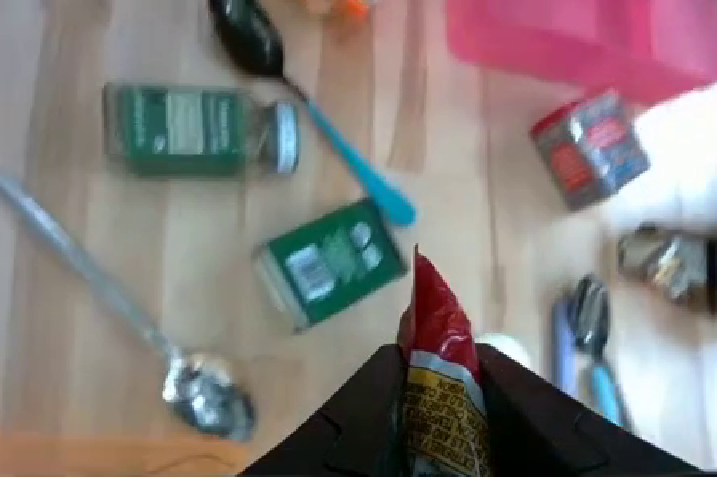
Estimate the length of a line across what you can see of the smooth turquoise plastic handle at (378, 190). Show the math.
True size ≈ 9.1 cm
Opposite edges: (320, 130), (411, 223)
Apparent size = √((411 − 320)² + (223 − 130)²) = 130 px
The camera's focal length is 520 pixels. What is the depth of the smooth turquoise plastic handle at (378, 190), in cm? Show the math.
Distance from the camera = focal length × true size / apparent size = 520 × 9.1 / 130 = 36.4 cm
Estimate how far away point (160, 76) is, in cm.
33.2
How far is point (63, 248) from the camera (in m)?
0.29
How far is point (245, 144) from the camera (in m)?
0.30
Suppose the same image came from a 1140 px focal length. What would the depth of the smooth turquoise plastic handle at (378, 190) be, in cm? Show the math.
Distance from the camera = focal length × true size / apparent size = 1140 × 9.1 / 130 = 79.8 cm
